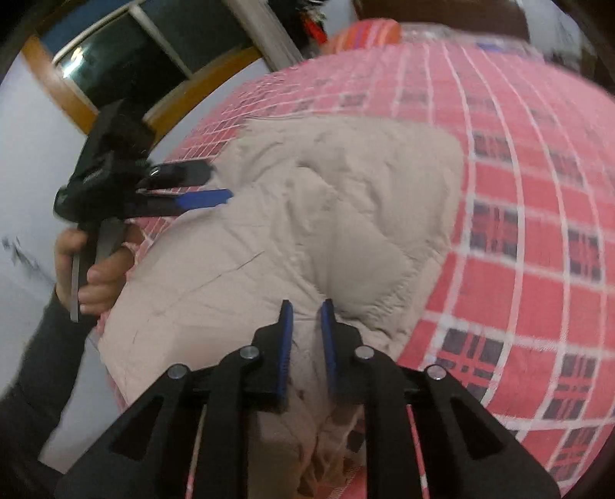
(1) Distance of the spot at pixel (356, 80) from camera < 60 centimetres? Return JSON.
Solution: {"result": true}
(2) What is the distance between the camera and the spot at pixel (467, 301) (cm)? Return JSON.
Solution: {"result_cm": 12.5}
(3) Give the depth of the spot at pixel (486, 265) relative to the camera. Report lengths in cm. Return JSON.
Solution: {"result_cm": 12.8}
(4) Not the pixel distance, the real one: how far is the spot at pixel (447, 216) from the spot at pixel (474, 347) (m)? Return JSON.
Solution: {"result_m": 0.089}
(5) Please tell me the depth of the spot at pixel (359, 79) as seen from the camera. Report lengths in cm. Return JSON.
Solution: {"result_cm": 32.0}
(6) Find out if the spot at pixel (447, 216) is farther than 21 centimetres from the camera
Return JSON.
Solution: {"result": false}
